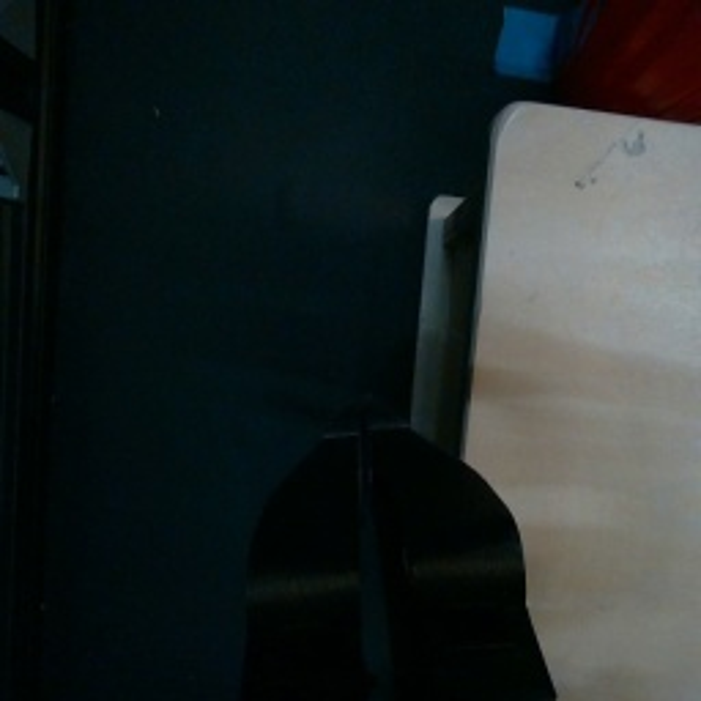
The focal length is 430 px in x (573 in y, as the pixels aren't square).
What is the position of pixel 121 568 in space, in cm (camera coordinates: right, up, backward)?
(-13.9, -9.8, -25.7)

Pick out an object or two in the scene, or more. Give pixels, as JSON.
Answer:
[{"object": "wooden box", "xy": [590, 329]}]

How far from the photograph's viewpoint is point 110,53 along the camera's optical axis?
0.233 meters

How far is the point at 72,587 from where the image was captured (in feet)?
0.851

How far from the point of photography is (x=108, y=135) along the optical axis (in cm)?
23.7

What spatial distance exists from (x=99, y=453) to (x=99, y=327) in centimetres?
5.6

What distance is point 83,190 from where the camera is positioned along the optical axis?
239mm

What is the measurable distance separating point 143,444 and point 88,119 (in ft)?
0.463

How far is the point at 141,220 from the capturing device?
24.0cm

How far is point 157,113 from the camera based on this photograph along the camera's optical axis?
0.237 m

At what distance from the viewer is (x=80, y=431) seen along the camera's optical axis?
251 millimetres

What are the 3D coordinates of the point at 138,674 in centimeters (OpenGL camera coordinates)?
(-13.2, -15.1, -26.3)

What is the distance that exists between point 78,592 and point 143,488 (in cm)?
6.7

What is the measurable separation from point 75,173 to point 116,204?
26 millimetres

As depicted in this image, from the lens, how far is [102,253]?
24.2 centimetres
